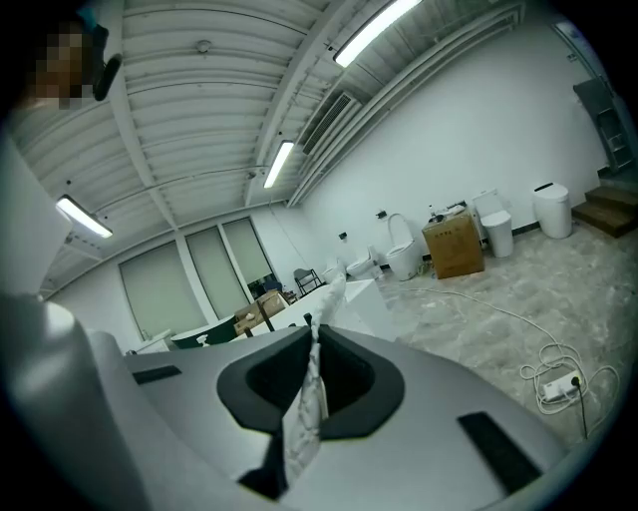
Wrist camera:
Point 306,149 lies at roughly 2.51 m from the camera.
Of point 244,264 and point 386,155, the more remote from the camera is point 244,264.
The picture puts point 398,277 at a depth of 2.25 m.
